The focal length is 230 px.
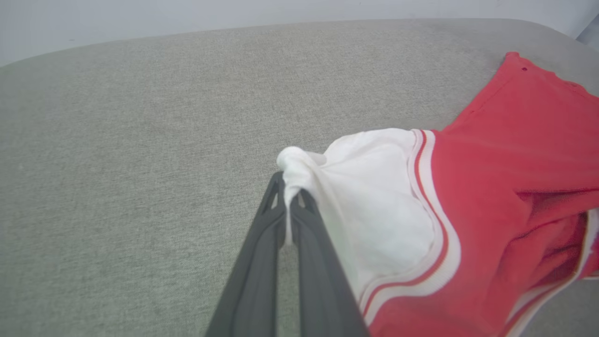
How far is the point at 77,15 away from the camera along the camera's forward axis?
446 mm

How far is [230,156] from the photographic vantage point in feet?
0.618

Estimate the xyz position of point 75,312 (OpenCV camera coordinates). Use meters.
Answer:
(-0.132, 0.090, 0.124)

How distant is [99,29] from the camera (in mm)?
476

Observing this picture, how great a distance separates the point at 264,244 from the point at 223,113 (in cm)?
17.9

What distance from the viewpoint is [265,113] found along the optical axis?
0.719ft

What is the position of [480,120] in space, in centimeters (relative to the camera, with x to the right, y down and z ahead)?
(17.8, -4.0, 21.7)

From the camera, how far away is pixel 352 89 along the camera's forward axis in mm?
247

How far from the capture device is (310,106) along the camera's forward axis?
22.8 cm

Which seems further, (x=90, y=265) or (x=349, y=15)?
(x=349, y=15)

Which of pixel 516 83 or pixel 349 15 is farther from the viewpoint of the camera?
pixel 349 15

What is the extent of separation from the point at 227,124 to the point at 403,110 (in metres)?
0.173

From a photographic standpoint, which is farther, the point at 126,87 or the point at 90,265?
the point at 126,87

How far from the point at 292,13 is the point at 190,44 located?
32.1cm

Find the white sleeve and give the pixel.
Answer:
(374, 201)

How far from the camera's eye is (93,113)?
0.714 feet

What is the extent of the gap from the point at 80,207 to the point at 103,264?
5.2cm

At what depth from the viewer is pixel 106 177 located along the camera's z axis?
0.174m
